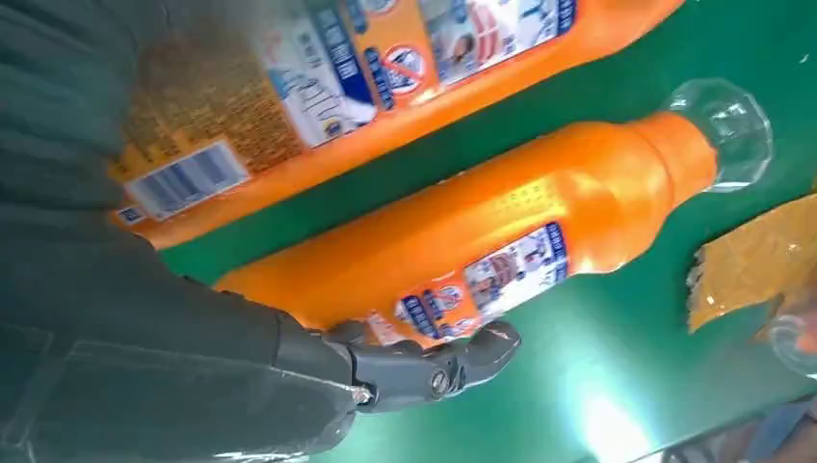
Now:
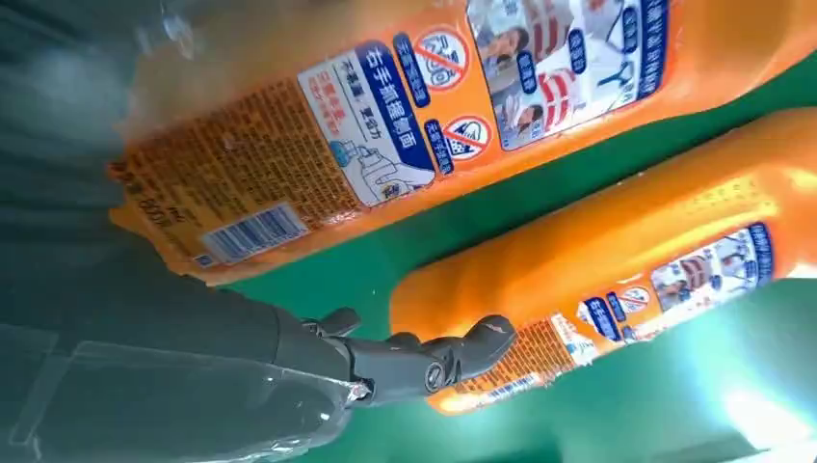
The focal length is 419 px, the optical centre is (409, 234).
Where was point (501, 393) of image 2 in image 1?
hidden
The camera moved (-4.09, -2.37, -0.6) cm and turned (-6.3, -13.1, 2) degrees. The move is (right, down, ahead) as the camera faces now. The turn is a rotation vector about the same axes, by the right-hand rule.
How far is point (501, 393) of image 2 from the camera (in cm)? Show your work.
In image 1: hidden, so can't triangulate
Depth by eye ~ 22.2 cm
